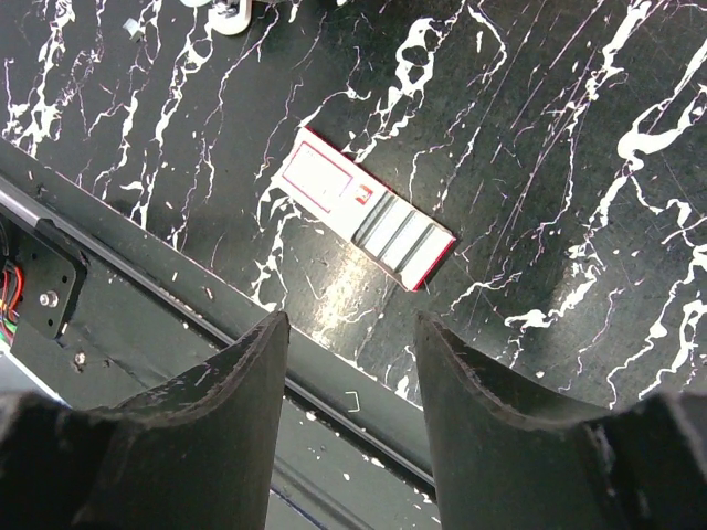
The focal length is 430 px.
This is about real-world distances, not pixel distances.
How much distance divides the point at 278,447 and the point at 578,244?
0.222 m

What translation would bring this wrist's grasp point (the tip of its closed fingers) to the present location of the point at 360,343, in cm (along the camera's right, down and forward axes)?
(0.3, 2.6, 11.7)

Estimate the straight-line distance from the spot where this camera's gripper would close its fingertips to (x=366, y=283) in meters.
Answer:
0.116

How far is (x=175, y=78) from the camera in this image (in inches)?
12.21

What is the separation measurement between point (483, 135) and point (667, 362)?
0.487ft

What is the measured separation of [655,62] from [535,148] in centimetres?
6.6

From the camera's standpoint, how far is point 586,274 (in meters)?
0.222

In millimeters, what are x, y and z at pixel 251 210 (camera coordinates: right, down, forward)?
(-72, -40, 291)

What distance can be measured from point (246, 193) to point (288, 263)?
5.7cm

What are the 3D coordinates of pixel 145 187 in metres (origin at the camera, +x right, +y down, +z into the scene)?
(-0.160, -0.062, 0.323)

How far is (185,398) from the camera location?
7.8 centimetres

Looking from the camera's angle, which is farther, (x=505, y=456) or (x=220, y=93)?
(x=220, y=93)

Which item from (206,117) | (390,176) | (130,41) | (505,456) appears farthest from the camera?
(130,41)

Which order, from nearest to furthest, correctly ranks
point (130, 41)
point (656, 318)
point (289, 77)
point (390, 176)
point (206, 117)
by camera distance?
point (656, 318) → point (390, 176) → point (289, 77) → point (206, 117) → point (130, 41)

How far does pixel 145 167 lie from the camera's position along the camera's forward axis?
0.323 meters

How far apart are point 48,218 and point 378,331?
1.036ft

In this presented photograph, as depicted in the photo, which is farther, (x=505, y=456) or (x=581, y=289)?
(x=581, y=289)

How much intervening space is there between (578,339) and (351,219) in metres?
0.138

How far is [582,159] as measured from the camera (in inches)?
8.67

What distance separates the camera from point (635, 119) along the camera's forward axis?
0.212 metres

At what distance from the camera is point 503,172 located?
234mm

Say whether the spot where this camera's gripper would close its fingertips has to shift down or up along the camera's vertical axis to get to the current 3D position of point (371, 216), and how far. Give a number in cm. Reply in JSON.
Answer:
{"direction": "up", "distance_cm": 5.0}

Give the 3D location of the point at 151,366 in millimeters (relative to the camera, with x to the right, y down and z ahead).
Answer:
(-155, 73, 324)

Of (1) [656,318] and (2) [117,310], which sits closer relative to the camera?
(1) [656,318]

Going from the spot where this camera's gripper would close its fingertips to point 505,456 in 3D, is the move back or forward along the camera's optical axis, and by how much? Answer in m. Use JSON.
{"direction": "back", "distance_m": 0.088}

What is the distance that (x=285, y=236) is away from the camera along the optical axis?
0.282 m

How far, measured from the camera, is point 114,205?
335 millimetres
